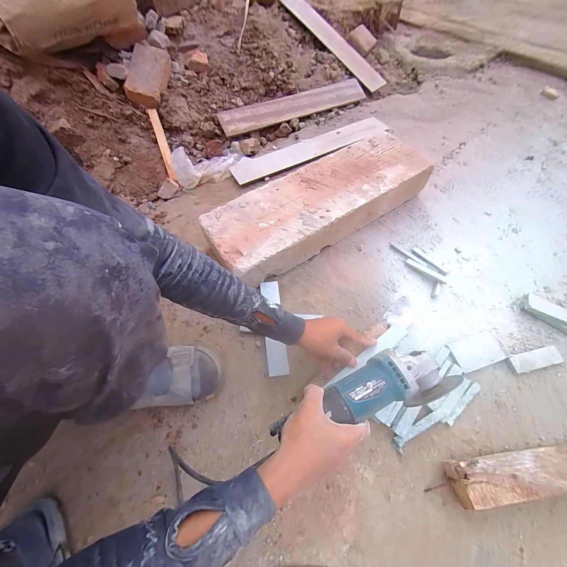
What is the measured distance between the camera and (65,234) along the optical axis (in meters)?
0.131

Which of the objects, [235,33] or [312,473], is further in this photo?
[235,33]

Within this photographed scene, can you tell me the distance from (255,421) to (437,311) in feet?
1.466

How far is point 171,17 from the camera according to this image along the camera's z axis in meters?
0.827

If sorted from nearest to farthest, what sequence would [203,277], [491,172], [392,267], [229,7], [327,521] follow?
[203,277] < [327,521] < [392,267] < [491,172] < [229,7]

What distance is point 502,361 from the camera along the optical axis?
1.601 feet

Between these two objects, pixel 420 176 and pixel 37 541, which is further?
pixel 420 176

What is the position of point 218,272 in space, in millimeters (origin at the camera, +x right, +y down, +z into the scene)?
(-94, -16, 356)

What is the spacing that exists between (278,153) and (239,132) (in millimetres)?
180

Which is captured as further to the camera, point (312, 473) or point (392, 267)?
point (392, 267)

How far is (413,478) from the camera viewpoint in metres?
0.398

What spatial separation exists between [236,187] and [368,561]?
0.874 m

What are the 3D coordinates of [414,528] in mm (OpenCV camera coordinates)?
(196, 369, 369)

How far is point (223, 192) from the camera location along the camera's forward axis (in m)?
0.787

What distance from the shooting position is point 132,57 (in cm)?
77.5

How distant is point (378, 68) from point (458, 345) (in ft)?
4.023

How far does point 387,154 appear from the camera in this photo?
0.668 metres

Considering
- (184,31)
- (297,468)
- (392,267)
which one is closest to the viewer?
(297,468)

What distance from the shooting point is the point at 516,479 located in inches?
14.30

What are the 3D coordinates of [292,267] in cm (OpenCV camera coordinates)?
(2.2, -4.0, 60.5)

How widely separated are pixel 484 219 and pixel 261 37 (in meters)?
1.106

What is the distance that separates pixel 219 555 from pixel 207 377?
26.8 centimetres

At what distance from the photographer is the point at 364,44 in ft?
3.598
